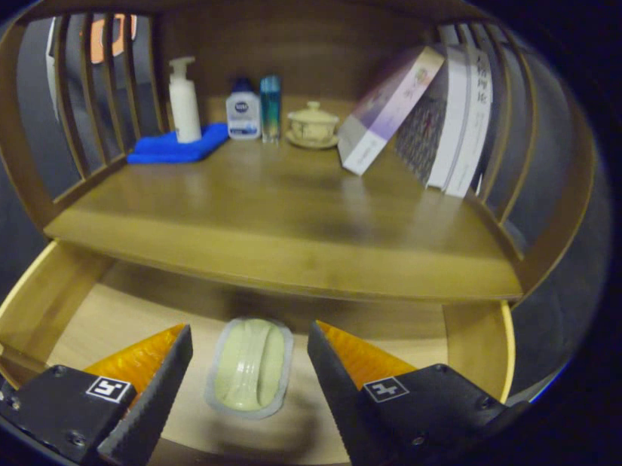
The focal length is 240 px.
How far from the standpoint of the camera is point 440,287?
167 millimetres

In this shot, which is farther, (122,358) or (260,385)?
(260,385)

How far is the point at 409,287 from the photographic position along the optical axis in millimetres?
165

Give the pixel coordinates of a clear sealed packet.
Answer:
(249,368)

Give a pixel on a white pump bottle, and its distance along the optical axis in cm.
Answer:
(185, 101), 29.3 cm

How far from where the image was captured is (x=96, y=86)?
174 millimetres

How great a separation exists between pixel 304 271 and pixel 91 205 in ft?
0.87

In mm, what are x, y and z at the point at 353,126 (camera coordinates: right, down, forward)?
(72, -179, 329)

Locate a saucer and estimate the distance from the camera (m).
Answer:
(311, 144), 0.354 m

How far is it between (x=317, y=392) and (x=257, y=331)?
3.78 inches

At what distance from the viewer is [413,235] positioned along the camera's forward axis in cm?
21.6

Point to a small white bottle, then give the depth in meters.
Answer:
[243, 113], 0.352 meters

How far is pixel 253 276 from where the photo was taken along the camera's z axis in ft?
0.52

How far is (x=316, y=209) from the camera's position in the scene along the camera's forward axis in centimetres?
23.2

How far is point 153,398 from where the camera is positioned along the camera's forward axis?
5.5cm

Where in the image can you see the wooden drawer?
(52, 296)

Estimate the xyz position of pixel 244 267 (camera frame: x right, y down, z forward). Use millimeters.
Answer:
(-46, 28, 164)

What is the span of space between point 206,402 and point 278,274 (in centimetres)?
16.0

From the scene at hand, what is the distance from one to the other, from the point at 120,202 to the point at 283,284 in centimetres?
21.6

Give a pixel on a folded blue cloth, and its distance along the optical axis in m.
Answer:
(176, 147), 0.296 m

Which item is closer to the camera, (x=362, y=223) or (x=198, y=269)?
(x=198, y=269)

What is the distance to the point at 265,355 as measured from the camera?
193 mm

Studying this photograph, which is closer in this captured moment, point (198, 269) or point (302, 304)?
point (198, 269)
